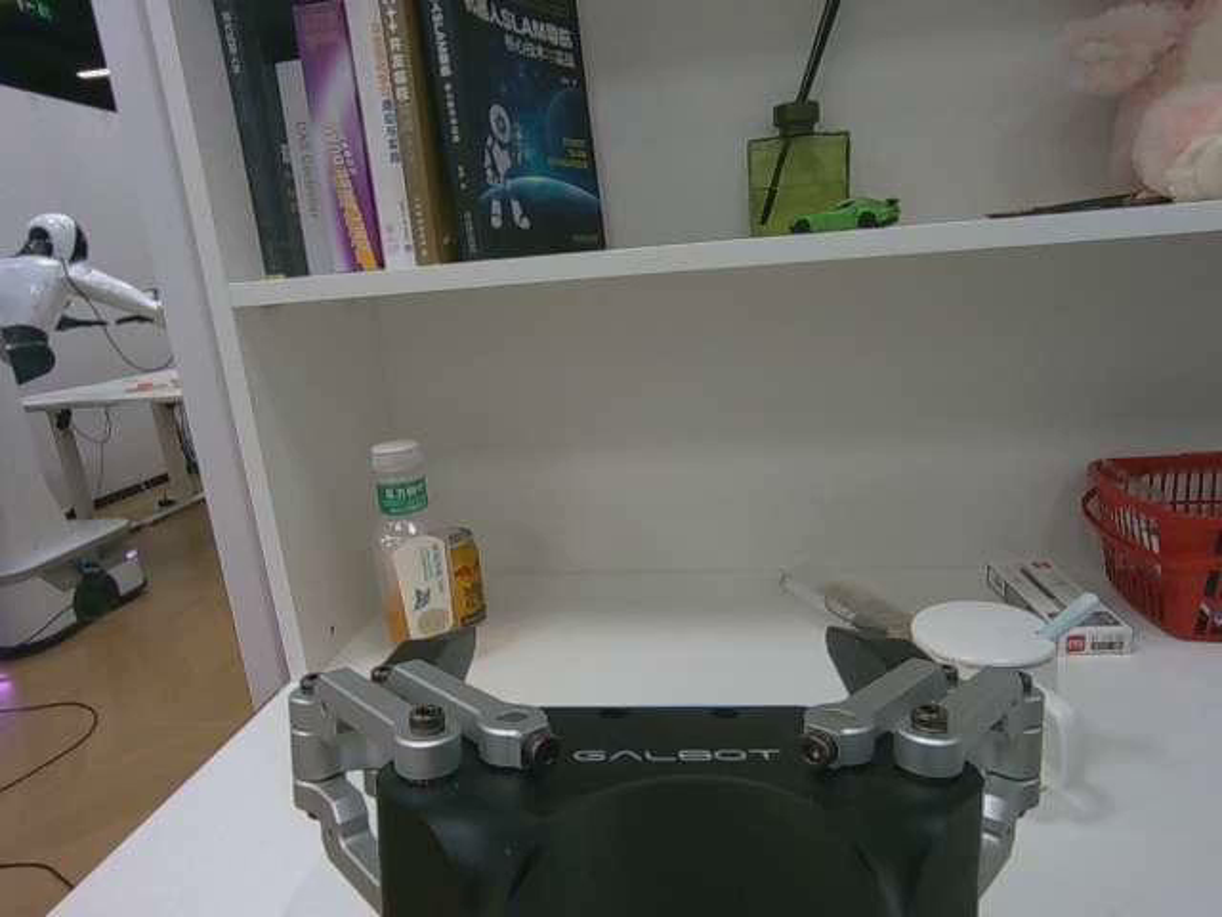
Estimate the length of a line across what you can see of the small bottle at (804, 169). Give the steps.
Real size ≈ 8.5 cm
Endpoints: (749, 169), (848, 169)
Size in the image = 848 - 749 = 99 px
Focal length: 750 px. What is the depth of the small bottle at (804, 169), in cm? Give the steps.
Depth = focal length · real size / size in the image = 750 · 8.5 / 99 = 64.4 cm
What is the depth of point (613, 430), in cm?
78.5
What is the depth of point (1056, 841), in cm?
41.3
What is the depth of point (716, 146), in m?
0.694
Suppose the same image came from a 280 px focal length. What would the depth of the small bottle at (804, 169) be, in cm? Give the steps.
Depth = focal length · real size / size in the image = 280 · 8.5 / 99 = 24.0 cm
